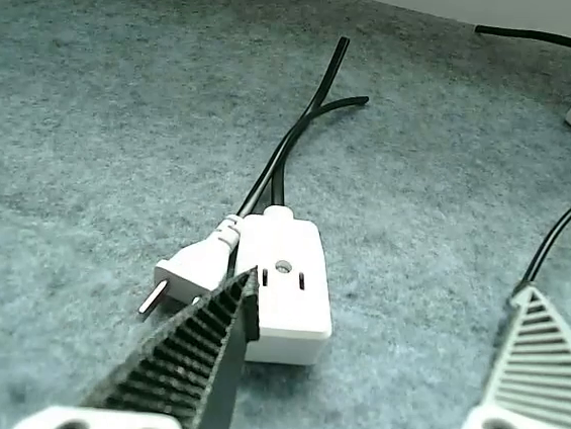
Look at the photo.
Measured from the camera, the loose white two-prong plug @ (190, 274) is 14.9cm away.
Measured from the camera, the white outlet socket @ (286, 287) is 14.2cm away.
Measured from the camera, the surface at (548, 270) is 19.9cm away.
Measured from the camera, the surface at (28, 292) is 14.7cm away.
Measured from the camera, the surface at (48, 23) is 26.4cm away.
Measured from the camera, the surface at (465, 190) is 22.9cm away.
